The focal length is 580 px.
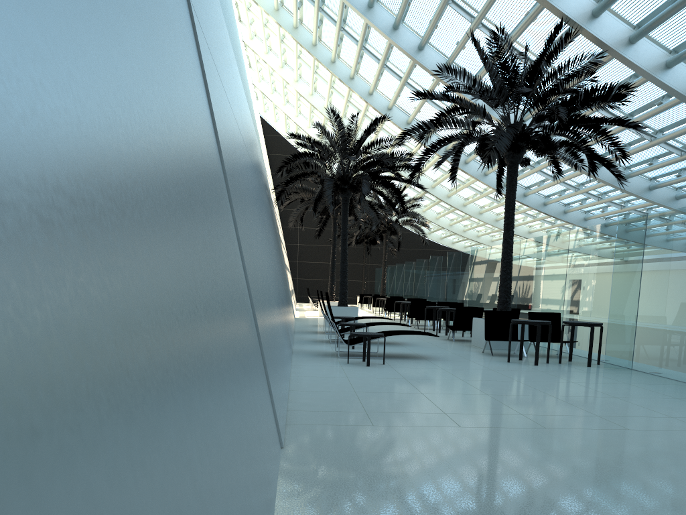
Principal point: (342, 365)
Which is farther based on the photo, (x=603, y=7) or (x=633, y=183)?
(x=633, y=183)

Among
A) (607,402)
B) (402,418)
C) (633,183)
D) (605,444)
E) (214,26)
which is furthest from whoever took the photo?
(633,183)

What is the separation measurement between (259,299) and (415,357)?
20.2 ft

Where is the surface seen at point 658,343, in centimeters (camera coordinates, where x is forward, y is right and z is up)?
(949, 512, 37)

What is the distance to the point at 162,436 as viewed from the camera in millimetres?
1341

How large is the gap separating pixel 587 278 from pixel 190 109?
10534 millimetres

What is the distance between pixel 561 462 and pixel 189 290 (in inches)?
133

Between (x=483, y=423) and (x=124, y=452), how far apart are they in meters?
4.90

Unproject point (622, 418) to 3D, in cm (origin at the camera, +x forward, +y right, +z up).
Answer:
(610, 292, -54)

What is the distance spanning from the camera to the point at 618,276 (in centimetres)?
998

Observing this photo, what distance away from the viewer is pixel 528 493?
145 inches

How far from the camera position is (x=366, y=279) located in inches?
1702

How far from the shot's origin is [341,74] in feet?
76.7

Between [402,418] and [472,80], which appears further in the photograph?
[472,80]

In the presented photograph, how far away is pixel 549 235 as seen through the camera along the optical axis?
41.5ft

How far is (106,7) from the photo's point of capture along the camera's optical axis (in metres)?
1.62

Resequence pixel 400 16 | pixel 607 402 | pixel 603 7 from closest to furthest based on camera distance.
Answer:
pixel 607 402 → pixel 603 7 → pixel 400 16

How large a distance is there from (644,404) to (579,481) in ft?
11.8

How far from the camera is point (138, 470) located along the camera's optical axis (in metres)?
1.13

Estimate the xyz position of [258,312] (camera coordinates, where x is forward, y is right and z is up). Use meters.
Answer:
(4.71, -0.68, 0.43)

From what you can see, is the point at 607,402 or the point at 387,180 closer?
the point at 607,402

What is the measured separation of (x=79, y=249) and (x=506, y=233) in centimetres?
1306

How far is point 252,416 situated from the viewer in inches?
122
